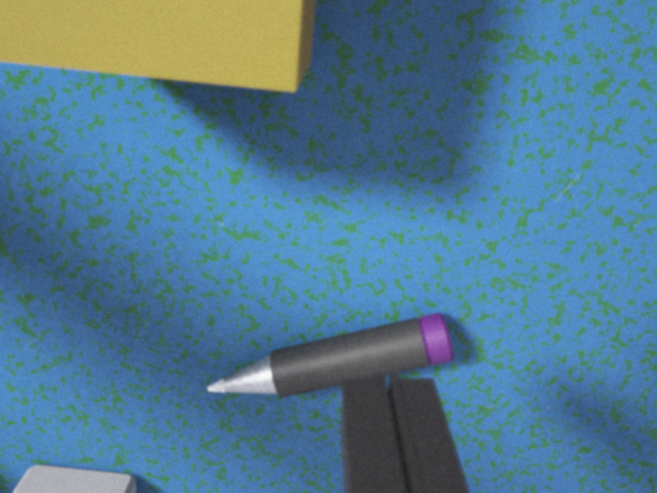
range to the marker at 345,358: 17.4 centimeters.
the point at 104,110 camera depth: 15.8 centimeters.
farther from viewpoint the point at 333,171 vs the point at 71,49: The point at 333,171.
